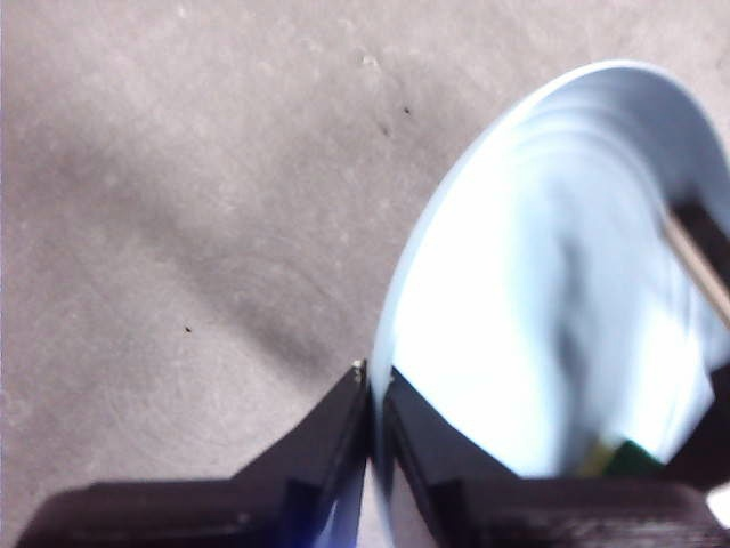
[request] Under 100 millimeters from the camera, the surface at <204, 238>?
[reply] No
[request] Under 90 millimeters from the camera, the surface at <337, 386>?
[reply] No
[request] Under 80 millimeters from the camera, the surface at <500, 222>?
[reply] No
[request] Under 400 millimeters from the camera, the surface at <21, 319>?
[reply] Yes
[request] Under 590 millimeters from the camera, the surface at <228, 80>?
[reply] Yes
